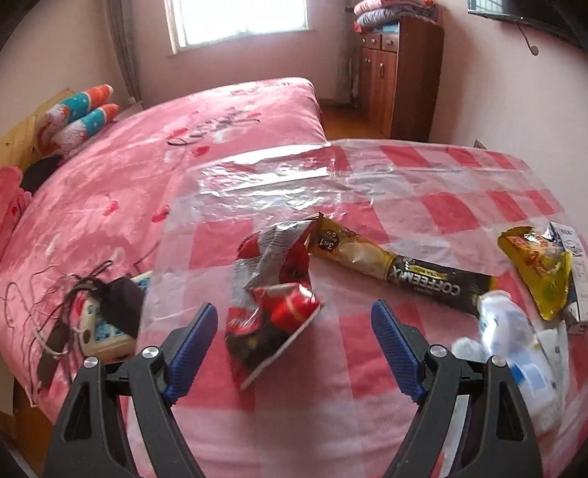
How far is the spot at <313, 102> from where the picture was taken? Answer in a sentence.
From where the picture was taken, the spot at <313, 102> is about 0.814 metres away.
distance from camera to the spot at <203, 126>? Answer in a sentence.
From the viewpoint of this photo, the spot at <203, 126> is 0.666 metres away.
camera distance: the spot at <454, 332> less than the spot at <179, 271>?
Yes.
How much extra depth does the spot at <284, 101> have over the spot at <370, 331>? Answer in a sentence.
From the viewpoint, the spot at <284, 101> is farther than the spot at <370, 331> by approximately 0.633 metres.
What's the depth of the spot at <450, 150> in this frame? Answer in a sentence.
The camera's distance to the spot at <450, 150> comes out to 0.286 metres.
